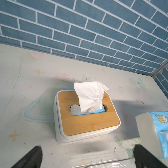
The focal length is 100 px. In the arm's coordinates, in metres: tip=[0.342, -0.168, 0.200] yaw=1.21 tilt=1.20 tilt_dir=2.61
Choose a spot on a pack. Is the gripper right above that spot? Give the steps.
Pack: at (162, 123)
Spot straight below the gripper: (56, 164)
Gap right in the picture ≈ 0.232 m
Gap up in the picture ≈ 0.077 m
Picture right, in the arm's axes = (cos(yaw), sin(yaw)) = (cos(1.21), sin(1.21)) = (0.353, 0.936)
Picture up, in the arm's axes = (-sin(yaw), cos(yaw)) = (-0.936, 0.353)
Move = gap right × picture right + gap up × picture up = 0.232 × (0.353, 0.936) + 0.077 × (-0.936, 0.353) = (0.010, 0.244) m
Target = tip + move = (0.342, -0.168) + (0.010, 0.244) = (0.352, 0.076) m
Distance to move = √(0.010² + 0.244²) = 0.244 m
Lined up (within 0.02 m)? 0.244 ≥ 0.02, so no
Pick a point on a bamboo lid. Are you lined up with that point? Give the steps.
Bamboo lid: at (87, 119)
Spot straight below the gripper: (56, 164)
Gap right in the picture ≈ 0.051 m
Gap up in the picture ≈ 0.086 m
Picture right, in the arm's axes = (cos(yaw), sin(yaw)) = (cos(1.21), sin(1.21)) = (0.353, 0.936)
Picture up, in the arm's axes = (-sin(yaw), cos(yaw)) = (-0.936, 0.353)
Move = gap right × picture right + gap up × picture up = 0.051 × (0.353, 0.936) + 0.086 × (-0.936, 0.353) = (-0.062, 0.078) m
Target = tip + move = (0.342, -0.168) + (-0.062, 0.078) = (0.280, -0.090) m
Distance to move = √((-0.062)² + 0.078²) = 0.100 m
Lined up (within 0.02 m)? 0.100 ≥ 0.02, so no
